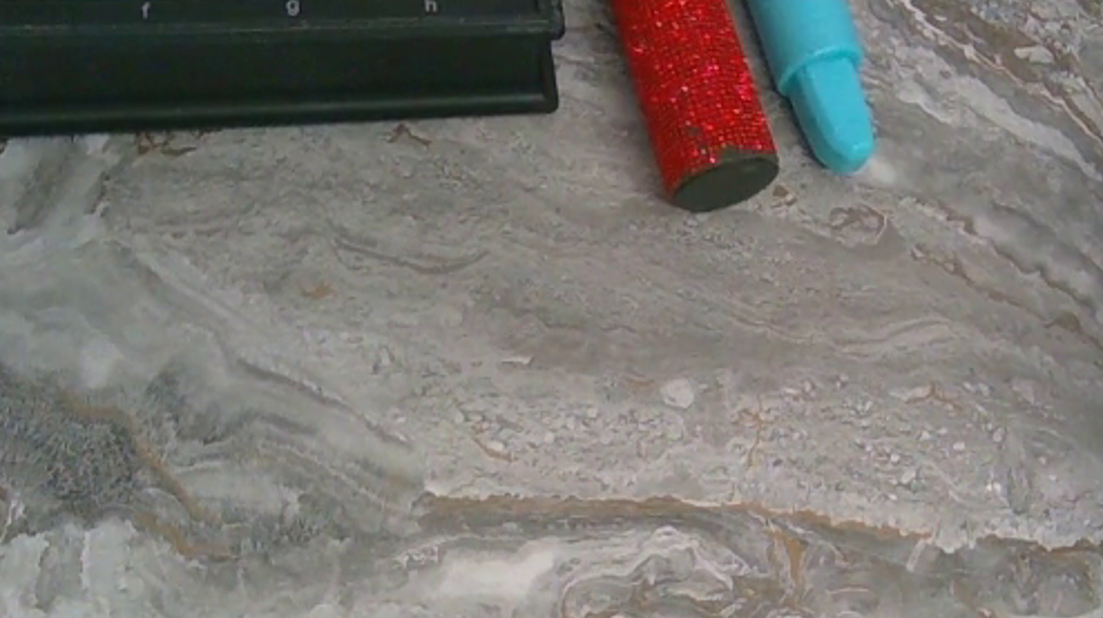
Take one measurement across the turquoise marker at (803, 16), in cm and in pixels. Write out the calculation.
True size: about 3.3 cm
Opposite edges: (756, 33), (847, 2)
Size in pixels = sqrt((847 - 756)^2 + (33 - 2)^2) = 96 px
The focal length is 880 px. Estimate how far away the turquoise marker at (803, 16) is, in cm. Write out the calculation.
Depth = focal length * true size / size in pixels = 880 * 3.3 / 96 = 30.2 cm
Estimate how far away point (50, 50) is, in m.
0.247
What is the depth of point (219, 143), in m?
0.285
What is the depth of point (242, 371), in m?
0.269
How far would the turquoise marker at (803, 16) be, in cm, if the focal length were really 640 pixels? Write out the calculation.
Depth = focal length * true size / size in pixels = 640 * 3.3 / 96 = 22.0 cm
